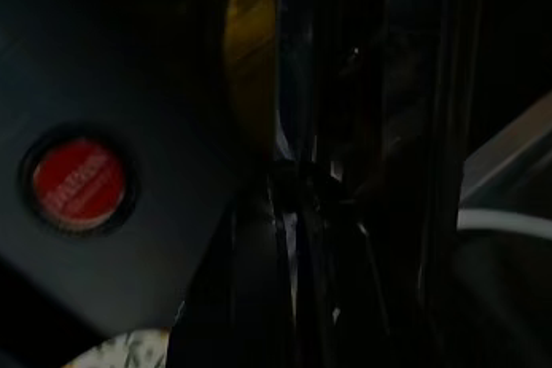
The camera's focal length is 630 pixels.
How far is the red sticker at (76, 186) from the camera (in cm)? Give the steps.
Actual size ≈ 4.2 cm
Opposite edges: (39, 212), (121, 157)
Apparent size = √((121 - 39)² + (212 - 157)²) = 99 px
Depth = focal length · actual size / apparent size = 630 · 4.2 / 99 = 26.7 cm
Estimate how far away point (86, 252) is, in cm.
27.7
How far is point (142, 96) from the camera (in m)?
0.280
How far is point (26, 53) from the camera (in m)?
0.258
